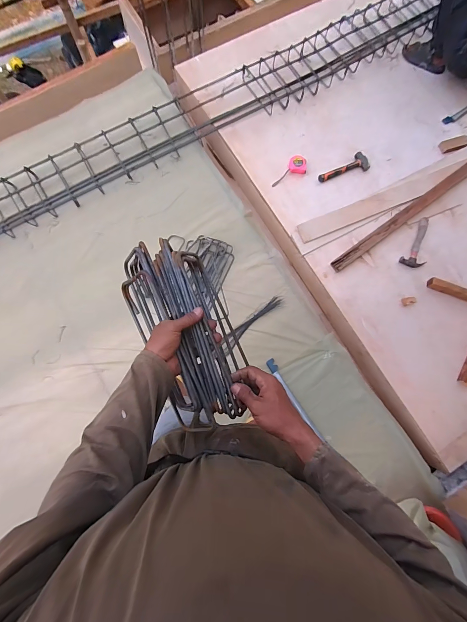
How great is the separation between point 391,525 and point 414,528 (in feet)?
0.107

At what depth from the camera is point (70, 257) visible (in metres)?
1.585

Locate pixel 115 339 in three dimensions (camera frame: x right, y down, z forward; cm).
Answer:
(-63.2, 15.5, 162.5)

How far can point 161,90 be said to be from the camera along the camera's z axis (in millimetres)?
1863

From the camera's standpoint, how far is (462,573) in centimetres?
104.6

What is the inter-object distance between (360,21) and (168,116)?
1390 millimetres

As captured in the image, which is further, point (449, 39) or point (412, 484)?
point (449, 39)

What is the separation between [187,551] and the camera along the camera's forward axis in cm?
19.1

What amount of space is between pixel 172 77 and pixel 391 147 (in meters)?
1.453

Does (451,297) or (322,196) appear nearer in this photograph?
(451,297)

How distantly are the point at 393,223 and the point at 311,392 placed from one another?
36.69 inches

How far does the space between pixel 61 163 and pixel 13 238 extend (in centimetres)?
47.7

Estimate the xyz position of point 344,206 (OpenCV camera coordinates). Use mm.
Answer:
(581, -545, 1589)

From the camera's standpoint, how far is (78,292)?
1.567 m

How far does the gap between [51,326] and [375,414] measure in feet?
5.285

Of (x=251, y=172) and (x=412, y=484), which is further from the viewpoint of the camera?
(x=251, y=172)

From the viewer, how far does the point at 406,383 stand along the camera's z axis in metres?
1.452

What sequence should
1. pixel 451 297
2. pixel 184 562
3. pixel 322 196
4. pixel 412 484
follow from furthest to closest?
pixel 322 196
pixel 451 297
pixel 412 484
pixel 184 562

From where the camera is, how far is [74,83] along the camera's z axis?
189.6 cm

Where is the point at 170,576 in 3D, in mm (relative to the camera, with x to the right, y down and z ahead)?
(-36, 152, 173)

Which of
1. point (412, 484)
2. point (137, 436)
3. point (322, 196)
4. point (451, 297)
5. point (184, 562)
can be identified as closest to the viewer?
point (184, 562)

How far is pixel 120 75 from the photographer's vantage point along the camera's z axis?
1.916 metres

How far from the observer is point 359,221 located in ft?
5.072
